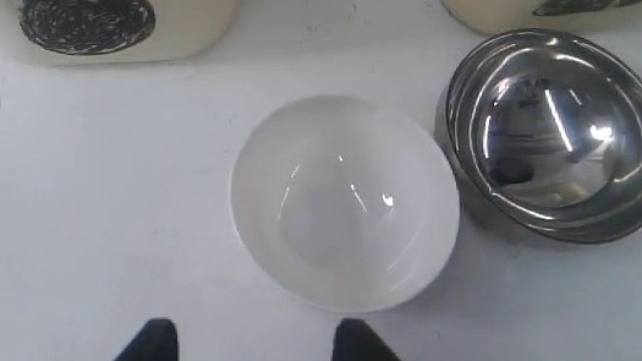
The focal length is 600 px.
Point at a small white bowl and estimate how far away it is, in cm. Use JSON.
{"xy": [345, 206], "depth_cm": 34.1}
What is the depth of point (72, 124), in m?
0.34
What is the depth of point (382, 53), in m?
0.38
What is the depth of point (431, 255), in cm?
28.6
